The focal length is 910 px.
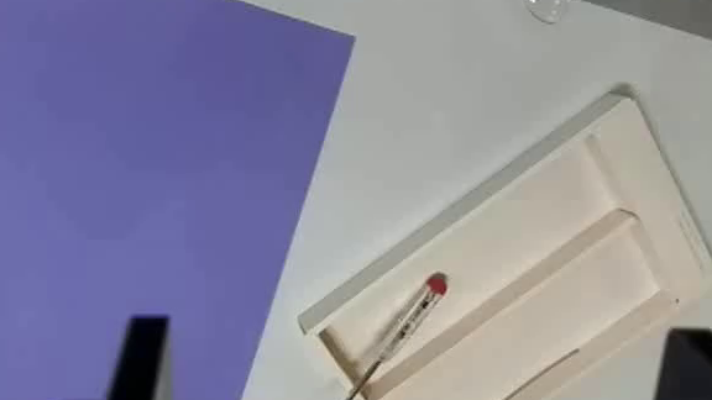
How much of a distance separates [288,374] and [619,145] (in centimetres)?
29.9

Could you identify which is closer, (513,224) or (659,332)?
(513,224)

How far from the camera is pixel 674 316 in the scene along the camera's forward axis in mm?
762

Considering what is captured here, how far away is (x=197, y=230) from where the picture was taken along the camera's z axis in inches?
24.71

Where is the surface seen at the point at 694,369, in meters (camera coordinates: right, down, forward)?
(0.054, 0.028, 0.154)

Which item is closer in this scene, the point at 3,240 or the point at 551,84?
the point at 3,240

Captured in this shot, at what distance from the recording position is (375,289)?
2.249 ft

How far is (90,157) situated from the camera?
1.928 feet

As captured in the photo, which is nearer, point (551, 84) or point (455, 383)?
point (551, 84)

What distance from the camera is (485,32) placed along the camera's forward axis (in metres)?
0.653

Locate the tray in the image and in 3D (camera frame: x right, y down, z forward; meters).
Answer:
(528, 335), at (0.135, 0.108, 0.735)

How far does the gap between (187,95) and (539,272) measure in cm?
30.9

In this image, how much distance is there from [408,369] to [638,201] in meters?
0.216

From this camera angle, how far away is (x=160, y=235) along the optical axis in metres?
0.620

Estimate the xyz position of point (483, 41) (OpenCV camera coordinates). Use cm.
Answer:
(8.7, -11.0, 65.4)

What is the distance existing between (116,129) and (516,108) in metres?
0.287

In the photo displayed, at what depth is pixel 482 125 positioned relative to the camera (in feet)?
2.215

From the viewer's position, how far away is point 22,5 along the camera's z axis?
0.545m
